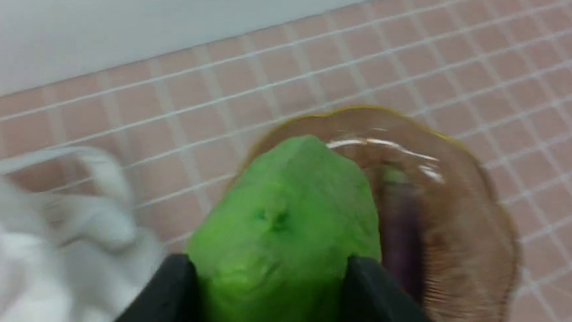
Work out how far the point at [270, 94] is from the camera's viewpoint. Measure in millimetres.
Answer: 580 mm
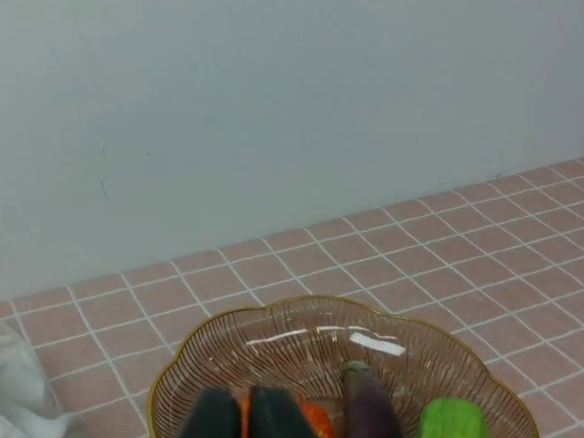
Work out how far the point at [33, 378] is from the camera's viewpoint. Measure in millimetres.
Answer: 443 mm
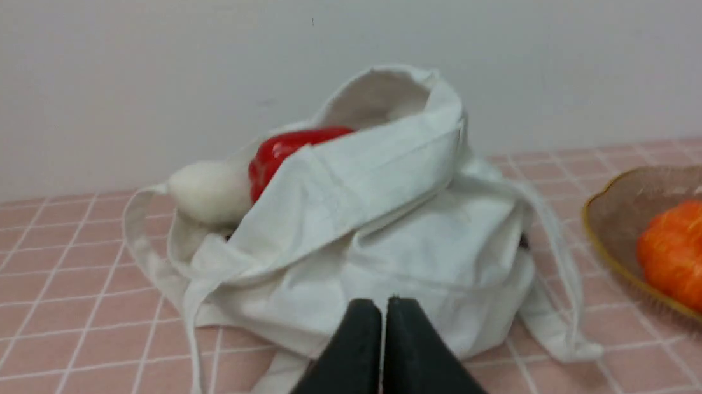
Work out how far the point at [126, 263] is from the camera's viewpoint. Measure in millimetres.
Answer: 464 mm
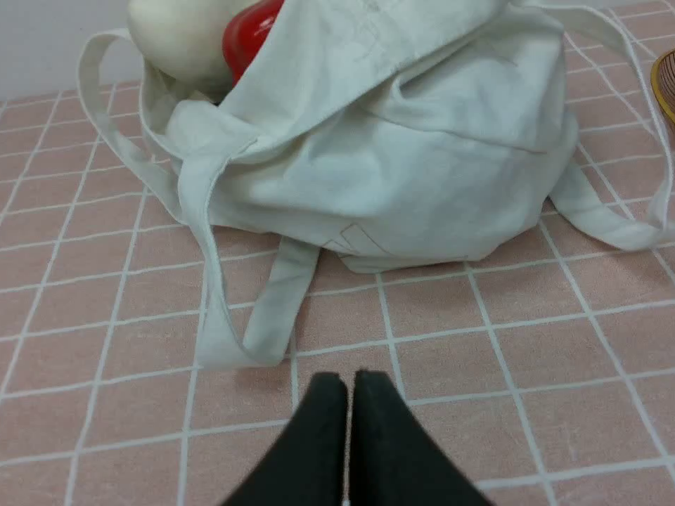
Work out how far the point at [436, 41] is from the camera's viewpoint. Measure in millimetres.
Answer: 253 mm
